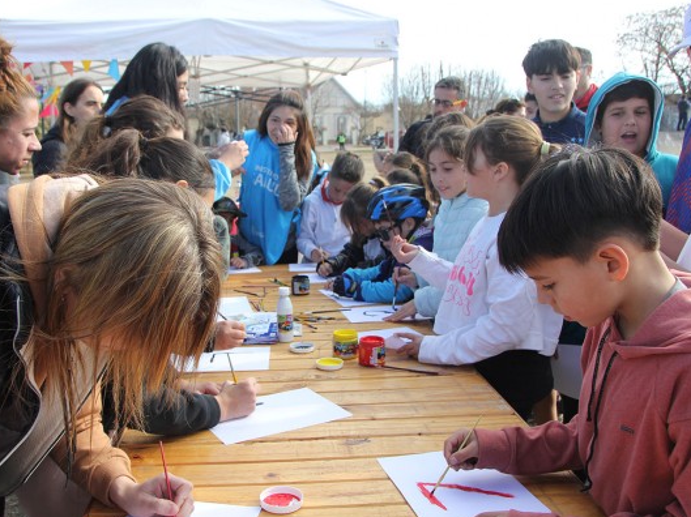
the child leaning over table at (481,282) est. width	33 centimetres
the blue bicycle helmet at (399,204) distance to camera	293 centimetres
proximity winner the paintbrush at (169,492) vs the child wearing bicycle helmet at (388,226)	the paintbrush
